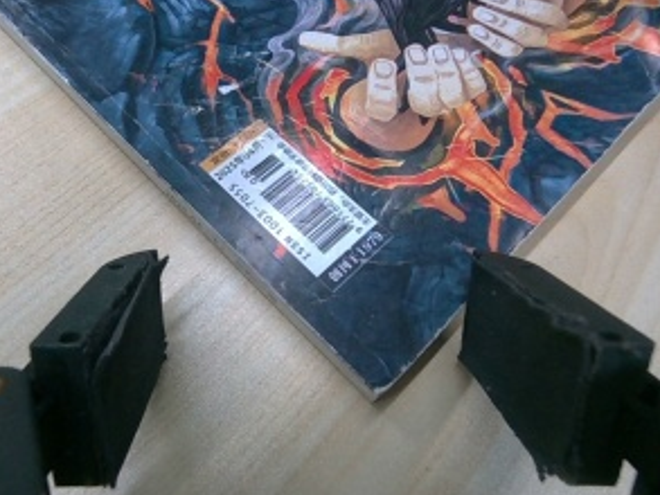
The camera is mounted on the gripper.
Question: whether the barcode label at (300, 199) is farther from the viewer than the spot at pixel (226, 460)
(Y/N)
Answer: Y

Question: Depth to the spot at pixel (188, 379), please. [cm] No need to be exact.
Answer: roughly 10 cm

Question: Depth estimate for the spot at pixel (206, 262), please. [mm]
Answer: roughly 113 mm

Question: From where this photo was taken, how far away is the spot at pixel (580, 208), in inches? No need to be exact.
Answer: roughly 5 in

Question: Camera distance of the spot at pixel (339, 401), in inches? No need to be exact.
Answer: roughly 4 in

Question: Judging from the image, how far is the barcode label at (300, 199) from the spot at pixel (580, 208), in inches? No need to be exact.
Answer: roughly 3 in

